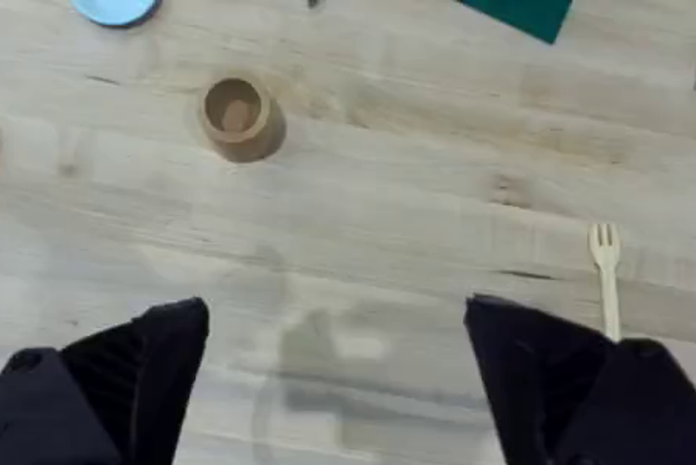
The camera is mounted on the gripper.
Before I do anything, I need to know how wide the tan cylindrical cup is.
0.056 m.

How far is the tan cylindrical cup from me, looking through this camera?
0.468 m.

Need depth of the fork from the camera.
0.498 m.

